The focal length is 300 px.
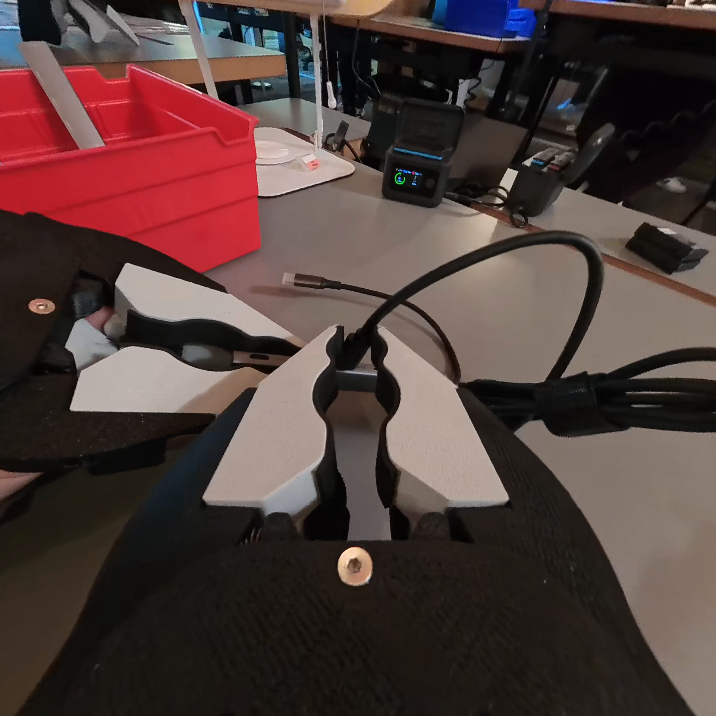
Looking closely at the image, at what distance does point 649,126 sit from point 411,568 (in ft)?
5.475

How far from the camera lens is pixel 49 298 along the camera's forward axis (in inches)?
3.82

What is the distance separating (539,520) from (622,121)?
176.9 cm

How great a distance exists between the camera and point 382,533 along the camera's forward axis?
5.80 inches

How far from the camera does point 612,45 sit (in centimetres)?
102.8

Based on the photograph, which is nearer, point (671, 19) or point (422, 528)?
point (422, 528)

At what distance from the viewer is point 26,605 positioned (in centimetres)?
12.2

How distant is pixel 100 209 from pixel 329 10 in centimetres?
32.2

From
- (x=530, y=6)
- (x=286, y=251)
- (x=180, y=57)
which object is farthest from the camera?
(x=530, y=6)

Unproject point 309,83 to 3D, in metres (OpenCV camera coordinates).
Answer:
(-0.511, -2.880, 3.154)

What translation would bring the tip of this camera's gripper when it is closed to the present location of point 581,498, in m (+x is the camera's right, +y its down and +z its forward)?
(0.123, 0.090, 0.011)

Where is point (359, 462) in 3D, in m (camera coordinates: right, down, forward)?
(0.001, 0.058, 0.169)

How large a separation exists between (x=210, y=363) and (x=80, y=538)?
0.098m

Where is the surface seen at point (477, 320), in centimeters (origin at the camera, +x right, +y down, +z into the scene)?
(9.9, -3.1, 25.0)

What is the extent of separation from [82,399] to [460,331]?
0.225 m

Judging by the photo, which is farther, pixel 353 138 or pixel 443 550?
pixel 353 138

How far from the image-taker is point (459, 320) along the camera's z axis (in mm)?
248

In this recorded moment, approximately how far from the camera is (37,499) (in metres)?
0.146

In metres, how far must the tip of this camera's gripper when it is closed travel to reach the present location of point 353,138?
0.520

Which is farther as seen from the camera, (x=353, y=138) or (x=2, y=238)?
(x=353, y=138)

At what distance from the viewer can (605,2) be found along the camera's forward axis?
1023 mm

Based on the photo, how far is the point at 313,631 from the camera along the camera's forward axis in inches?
1.70

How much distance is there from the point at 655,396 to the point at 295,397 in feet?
0.380

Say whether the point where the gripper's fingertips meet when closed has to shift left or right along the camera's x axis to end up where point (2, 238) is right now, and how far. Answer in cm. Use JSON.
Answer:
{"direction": "left", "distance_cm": 11.6}

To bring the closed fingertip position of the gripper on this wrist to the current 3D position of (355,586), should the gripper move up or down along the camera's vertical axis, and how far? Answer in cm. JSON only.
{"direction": "down", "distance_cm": 5.1}

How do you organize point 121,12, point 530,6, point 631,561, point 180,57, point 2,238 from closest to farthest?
point 2,238
point 631,561
point 180,57
point 121,12
point 530,6

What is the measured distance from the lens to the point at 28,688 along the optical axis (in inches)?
4.27
